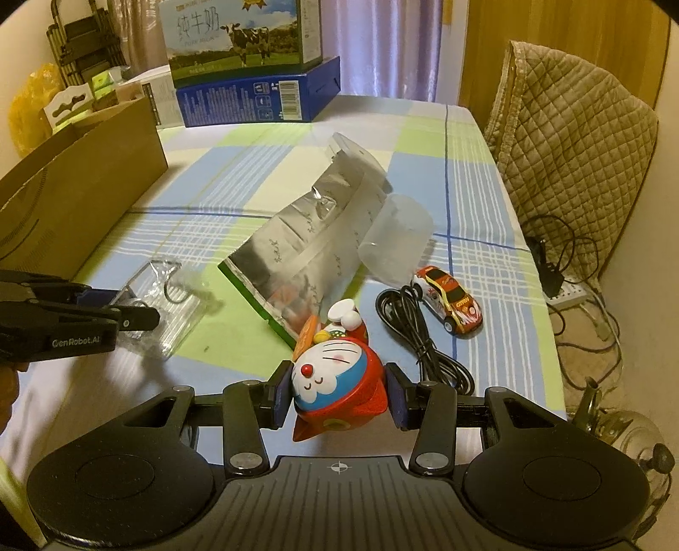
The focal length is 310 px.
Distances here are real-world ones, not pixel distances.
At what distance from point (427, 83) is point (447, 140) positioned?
1.03 m

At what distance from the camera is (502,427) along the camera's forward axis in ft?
0.21

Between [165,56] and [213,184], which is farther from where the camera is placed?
[165,56]

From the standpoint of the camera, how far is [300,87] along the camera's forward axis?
1.467 feet

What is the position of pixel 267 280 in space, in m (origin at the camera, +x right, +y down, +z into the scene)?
(-0.047, -0.008, 0.206)

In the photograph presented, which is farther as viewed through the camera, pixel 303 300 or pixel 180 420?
pixel 303 300

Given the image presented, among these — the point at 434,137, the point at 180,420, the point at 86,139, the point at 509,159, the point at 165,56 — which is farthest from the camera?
the point at 165,56

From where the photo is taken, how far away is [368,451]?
0.577 feet

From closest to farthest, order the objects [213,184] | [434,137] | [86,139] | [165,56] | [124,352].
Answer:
[124,352]
[86,139]
[213,184]
[434,137]
[165,56]

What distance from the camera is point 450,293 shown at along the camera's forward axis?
0.747 feet

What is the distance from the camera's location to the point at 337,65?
562 mm

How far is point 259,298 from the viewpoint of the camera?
0.671 ft

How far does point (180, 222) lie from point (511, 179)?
0.63 metres

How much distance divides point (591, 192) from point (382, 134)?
0.52m

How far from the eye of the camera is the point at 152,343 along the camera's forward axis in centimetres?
22.6

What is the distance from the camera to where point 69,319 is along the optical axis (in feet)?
0.42

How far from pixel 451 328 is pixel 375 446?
10.2 centimetres

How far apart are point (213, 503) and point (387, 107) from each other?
0.66 meters

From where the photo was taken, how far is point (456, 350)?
0.718ft

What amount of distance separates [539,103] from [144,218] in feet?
2.37

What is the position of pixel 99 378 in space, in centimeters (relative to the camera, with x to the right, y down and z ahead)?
(-20.0, 7.2, 20.3)

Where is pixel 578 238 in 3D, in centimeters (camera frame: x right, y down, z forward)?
(59.8, -13.6, 61.9)

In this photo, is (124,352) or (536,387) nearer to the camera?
(536,387)
